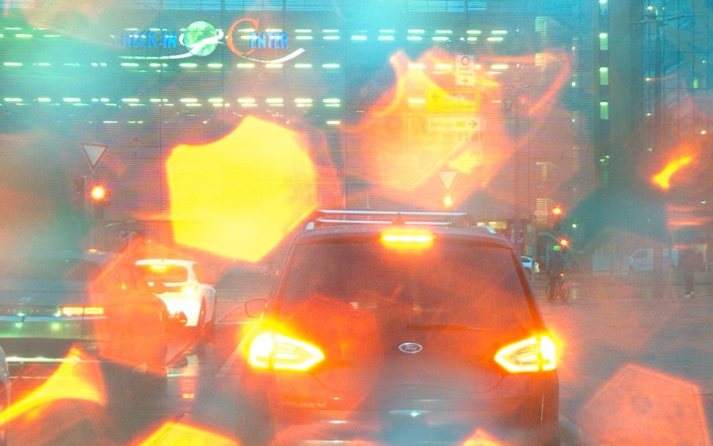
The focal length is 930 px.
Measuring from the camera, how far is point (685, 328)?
17621mm

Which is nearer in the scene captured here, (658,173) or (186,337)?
(186,337)

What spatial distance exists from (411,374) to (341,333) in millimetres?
402

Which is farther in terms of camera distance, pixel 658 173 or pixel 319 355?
pixel 658 173

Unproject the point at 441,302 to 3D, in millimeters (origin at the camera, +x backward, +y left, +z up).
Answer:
(-4718, -429, -387)

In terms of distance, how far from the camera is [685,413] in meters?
9.09

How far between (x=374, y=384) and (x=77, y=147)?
2269 cm

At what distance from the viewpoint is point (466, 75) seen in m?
27.3

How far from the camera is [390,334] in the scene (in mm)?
4699

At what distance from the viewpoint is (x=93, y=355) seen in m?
9.75

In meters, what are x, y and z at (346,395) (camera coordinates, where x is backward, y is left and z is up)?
(-4.66, 0.05, -0.83)

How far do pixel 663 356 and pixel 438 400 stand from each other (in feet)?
31.1

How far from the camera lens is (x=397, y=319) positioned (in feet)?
15.4

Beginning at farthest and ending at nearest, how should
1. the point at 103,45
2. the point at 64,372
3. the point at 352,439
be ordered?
the point at 103,45
the point at 64,372
the point at 352,439

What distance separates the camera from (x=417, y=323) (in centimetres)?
470

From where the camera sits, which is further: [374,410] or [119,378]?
[119,378]

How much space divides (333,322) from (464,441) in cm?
87

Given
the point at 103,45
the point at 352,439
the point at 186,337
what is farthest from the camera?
the point at 103,45

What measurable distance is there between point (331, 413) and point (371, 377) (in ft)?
0.86

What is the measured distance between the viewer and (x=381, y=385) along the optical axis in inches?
181

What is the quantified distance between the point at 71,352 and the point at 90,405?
22.5 inches

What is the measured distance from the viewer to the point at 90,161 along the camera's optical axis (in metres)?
25.8

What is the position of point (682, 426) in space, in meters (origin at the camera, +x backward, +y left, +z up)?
(-8.58, -3.06, -1.82)
